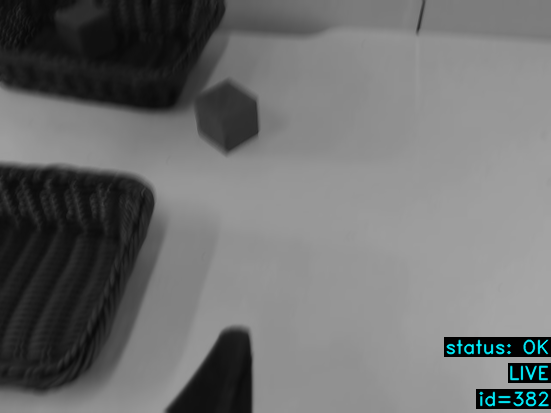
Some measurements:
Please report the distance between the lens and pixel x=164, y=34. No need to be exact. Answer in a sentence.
The picture puts pixel x=164, y=34 at a depth of 699 millimeters.
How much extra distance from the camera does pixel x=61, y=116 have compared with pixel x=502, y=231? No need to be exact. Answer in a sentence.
Compared with pixel x=502, y=231, pixel x=61, y=116 is farther from the lens by 124 millimeters.
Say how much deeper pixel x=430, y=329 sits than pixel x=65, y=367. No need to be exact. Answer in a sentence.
Depth-wise, pixel x=430, y=329 exceeds pixel x=65, y=367 by 77 millimeters.
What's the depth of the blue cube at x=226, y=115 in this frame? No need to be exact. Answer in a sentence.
Looking through the camera, the blue cube at x=226, y=115 is about 538 millimeters away.
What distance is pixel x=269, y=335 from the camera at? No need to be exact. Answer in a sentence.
Pixel x=269, y=335 is at a depth of 427 millimeters.
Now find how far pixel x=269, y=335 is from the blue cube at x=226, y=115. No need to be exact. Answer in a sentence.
The 3D distance between the blue cube at x=226, y=115 and pixel x=269, y=335 comes to 235 millimeters.
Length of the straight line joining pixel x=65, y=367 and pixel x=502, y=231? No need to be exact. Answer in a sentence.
The Euclidean distance from pixel x=65, y=367 to pixel x=502, y=231 measures 390 millimeters.
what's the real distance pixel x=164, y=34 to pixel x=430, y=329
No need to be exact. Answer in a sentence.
The estimated distance from pixel x=430, y=329 to pixel x=164, y=34 is 510 millimeters.
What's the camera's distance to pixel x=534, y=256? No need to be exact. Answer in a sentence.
The camera sees pixel x=534, y=256 at a depth of 475 millimeters.
